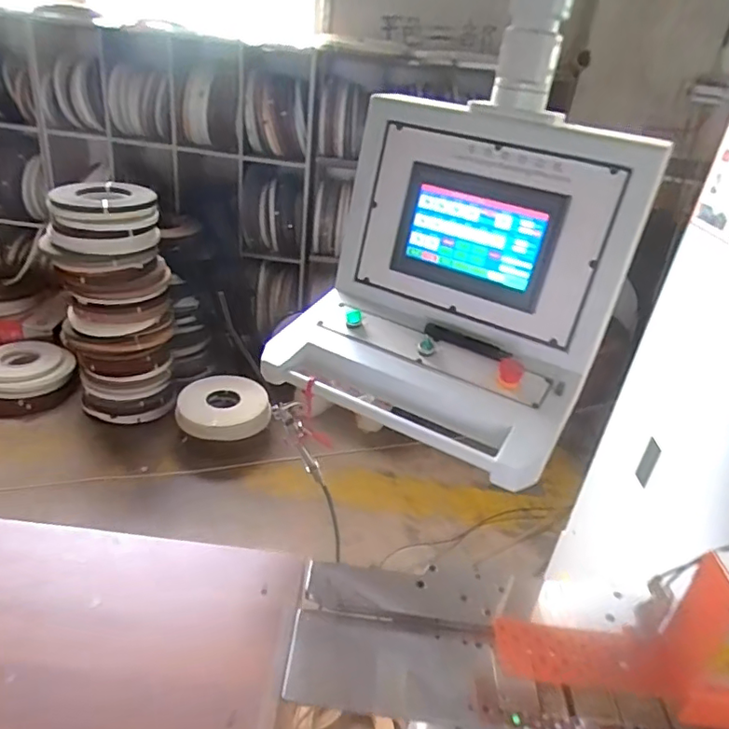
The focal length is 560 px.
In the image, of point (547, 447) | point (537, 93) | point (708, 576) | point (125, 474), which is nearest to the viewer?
point (708, 576)

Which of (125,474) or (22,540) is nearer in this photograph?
(22,540)

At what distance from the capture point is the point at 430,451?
259.8 cm

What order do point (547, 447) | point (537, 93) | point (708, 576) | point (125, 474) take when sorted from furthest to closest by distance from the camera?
point (125, 474) > point (537, 93) > point (547, 447) > point (708, 576)

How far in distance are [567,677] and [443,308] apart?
0.59 m

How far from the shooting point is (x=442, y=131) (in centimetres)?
96.5

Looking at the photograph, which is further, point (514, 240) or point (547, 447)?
point (514, 240)

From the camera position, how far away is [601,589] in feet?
4.73

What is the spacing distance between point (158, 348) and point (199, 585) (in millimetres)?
1842

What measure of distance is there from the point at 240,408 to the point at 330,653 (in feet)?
6.10

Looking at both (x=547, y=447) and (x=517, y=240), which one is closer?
(x=547, y=447)

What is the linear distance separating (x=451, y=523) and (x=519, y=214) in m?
1.73

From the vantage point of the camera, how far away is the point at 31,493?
7.437ft

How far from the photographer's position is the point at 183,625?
0.80 meters

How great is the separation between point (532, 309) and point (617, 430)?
603 millimetres

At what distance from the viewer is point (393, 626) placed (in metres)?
0.83

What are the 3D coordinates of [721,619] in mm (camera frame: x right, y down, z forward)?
(405, 290, 636)

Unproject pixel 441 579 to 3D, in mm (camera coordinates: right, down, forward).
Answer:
(122, 340, 885)

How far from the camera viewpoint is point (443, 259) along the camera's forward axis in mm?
996

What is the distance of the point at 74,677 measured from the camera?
72.2cm

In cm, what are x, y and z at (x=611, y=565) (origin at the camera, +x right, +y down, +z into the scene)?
(63.1, 51.4, 143.3)

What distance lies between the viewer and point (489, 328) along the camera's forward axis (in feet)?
3.19

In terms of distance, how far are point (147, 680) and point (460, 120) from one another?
0.96 meters
